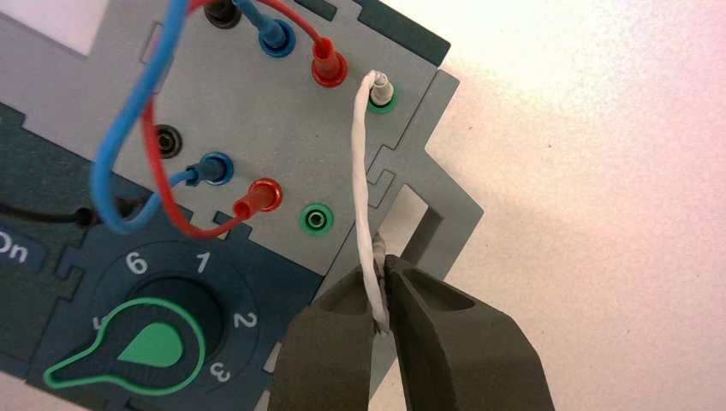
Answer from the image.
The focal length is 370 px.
Question: Determine the physical width of the empty green socket.
Answer: Approx. 0.014 metres

Question: Can you estimate how far the green-pointer knob at x=146, y=343 is from the empty green socket at x=315, y=218?
Answer: Approx. 0.081 metres

Question: Please tell me the depth of the green-pointer knob as seen from the camera.
Answer: Approx. 0.140 metres

